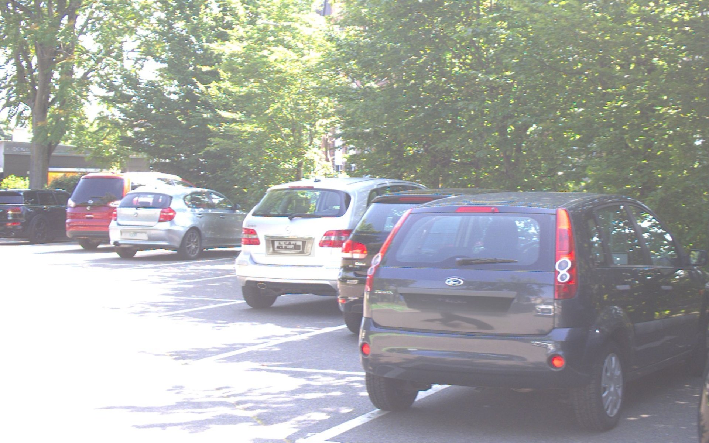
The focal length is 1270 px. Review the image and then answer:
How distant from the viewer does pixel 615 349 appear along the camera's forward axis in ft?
24.4

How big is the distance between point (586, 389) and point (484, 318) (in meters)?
0.73

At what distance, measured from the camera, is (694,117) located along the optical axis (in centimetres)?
1288

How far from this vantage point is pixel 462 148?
56.3 feet

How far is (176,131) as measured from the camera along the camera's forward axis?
34.4m

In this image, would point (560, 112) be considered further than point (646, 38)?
Yes

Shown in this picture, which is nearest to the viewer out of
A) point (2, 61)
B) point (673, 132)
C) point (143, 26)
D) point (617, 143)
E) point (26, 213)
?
point (617, 143)

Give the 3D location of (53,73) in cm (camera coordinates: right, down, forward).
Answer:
(-908, -433, 3847)

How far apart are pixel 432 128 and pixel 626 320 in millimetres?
10595

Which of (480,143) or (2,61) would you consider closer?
(480,143)

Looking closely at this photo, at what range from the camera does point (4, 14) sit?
1496 inches

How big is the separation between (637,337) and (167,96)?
2946 centimetres

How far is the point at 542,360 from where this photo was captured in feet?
24.3

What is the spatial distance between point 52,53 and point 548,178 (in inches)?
969

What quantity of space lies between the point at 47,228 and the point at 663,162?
21.0 m

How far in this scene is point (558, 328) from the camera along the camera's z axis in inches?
293

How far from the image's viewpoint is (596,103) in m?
15.1

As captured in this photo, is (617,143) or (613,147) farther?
(613,147)

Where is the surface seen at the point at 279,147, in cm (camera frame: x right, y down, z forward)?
(-148, -140, 2578)

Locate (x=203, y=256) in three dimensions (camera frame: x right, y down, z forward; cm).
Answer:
(-294, 77, 2501)

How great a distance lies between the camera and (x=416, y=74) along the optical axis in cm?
1863

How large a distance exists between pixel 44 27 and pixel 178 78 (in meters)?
7.26

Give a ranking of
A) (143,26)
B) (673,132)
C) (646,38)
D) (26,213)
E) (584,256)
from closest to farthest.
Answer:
(584,256) → (646,38) → (673,132) → (26,213) → (143,26)
